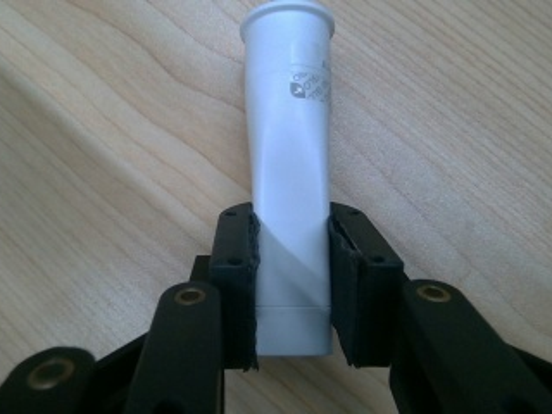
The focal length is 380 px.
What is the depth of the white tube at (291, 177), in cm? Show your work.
True size ≈ 1.6 cm
Opposite edges: (252, 177), (328, 177)
Apparent size = 328 - 252 = 76 px
Distance from the camera = focal length * true size / apparent size = 380 * 1.6 / 76 = 8.0 cm
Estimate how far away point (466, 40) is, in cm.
12.1
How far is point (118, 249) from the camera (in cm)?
11.1
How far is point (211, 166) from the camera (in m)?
0.114
